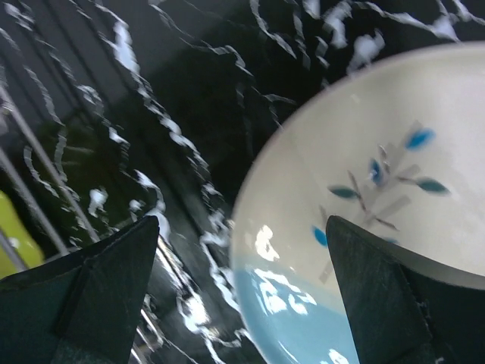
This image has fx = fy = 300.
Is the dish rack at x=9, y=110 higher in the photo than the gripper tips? Yes.
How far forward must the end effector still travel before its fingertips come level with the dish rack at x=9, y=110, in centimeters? 9.4 centimeters in the pointing direction.
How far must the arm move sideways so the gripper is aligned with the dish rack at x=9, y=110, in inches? 6.5 inches to the left, more or less.
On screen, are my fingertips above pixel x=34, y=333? Yes.
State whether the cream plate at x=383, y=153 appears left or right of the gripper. Right, judging by the image.
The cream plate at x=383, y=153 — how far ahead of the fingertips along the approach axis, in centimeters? Still 2.0 centimeters.
